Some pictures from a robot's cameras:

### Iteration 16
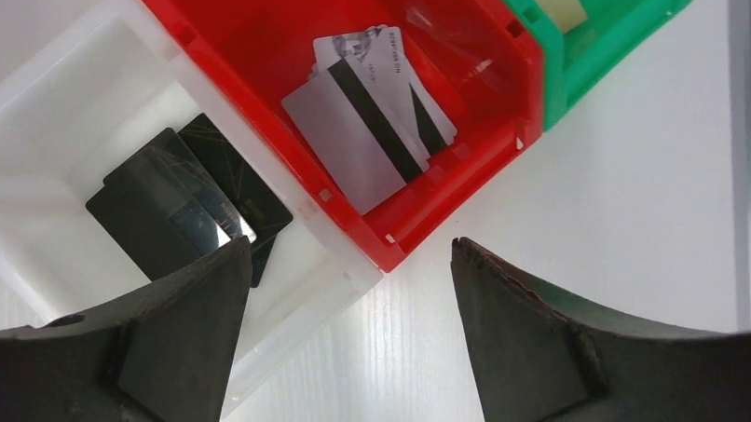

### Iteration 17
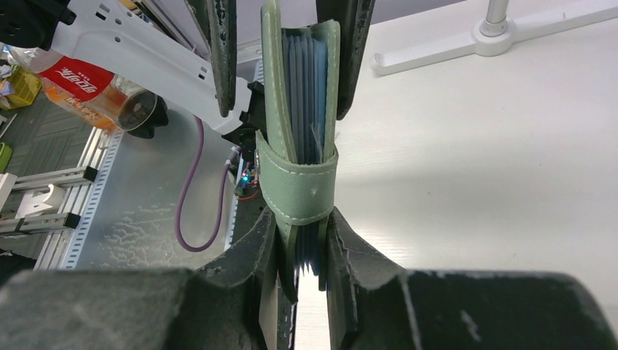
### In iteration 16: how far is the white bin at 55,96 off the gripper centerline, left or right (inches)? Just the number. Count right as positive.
-5.2

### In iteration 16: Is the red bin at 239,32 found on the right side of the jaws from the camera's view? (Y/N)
N

